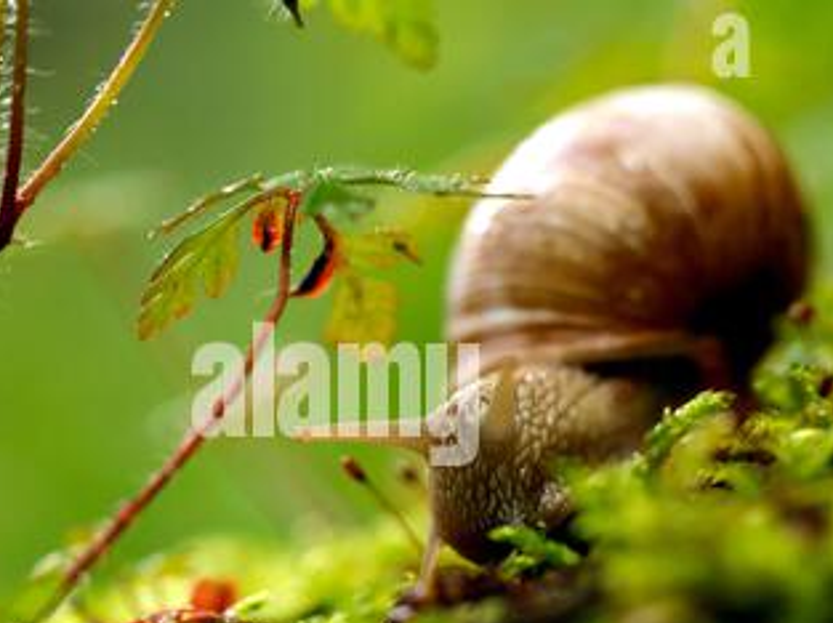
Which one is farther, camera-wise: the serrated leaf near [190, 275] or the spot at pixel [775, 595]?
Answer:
the serrated leaf near [190, 275]
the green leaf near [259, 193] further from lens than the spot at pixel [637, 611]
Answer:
yes
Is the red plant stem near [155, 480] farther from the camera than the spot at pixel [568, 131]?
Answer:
no
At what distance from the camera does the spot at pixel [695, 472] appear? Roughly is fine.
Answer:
roughly 21 cm
